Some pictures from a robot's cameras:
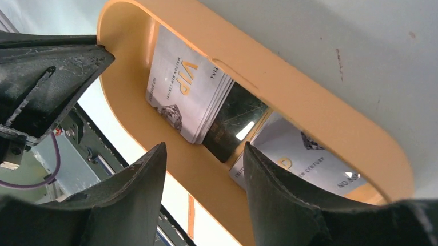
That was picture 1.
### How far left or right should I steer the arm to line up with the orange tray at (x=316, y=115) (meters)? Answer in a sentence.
Laterally, the orange tray at (x=316, y=115) lies away from the gripper tips by 0.046 m right.

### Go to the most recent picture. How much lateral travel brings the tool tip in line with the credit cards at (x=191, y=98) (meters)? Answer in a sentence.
The lateral offset of the credit cards at (x=191, y=98) from the gripper fingertips is 0.009 m left.

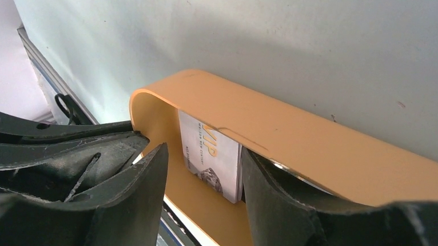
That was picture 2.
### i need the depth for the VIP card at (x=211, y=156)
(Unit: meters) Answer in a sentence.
The camera is separated from the VIP card at (x=211, y=156) by 0.166 m.

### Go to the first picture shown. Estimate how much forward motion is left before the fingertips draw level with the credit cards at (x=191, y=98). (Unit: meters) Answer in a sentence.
Measured along the approach axis, the fingertips are short of the credit cards at (x=191, y=98) by 0.033 m.

